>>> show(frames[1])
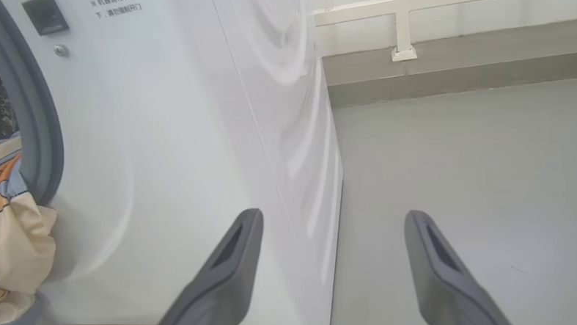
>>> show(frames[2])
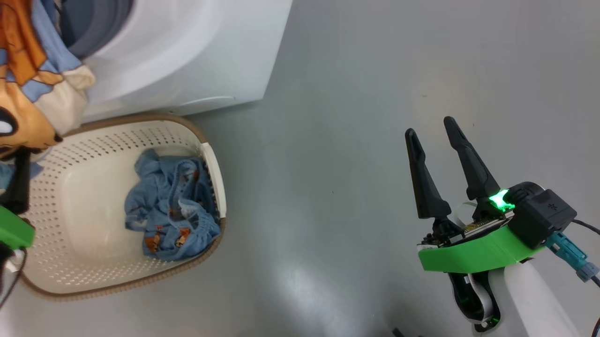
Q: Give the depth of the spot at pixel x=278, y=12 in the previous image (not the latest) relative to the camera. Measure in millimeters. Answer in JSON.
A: {"result_mm": 363}
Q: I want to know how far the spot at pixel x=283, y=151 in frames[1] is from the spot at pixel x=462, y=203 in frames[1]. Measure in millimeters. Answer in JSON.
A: {"result_mm": 405}
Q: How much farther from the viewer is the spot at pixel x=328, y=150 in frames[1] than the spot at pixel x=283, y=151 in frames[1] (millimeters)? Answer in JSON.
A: {"result_mm": 241}
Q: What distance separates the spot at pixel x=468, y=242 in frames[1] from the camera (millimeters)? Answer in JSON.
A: {"result_mm": 537}
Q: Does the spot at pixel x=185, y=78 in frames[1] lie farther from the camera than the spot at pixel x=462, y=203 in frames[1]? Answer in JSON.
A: {"result": false}
